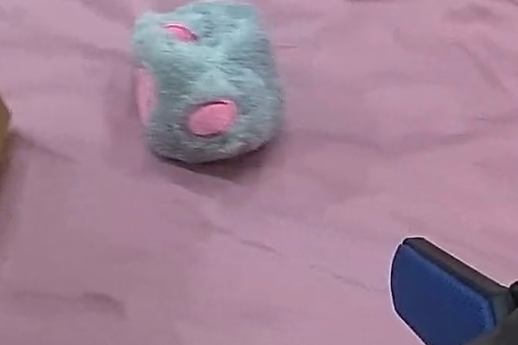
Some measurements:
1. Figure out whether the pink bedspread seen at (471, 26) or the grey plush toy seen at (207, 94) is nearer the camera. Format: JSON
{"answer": "grey plush toy"}
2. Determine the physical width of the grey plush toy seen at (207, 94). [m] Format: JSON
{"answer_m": 0.072}
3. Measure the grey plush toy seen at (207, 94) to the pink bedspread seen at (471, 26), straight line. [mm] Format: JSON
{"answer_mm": 201}
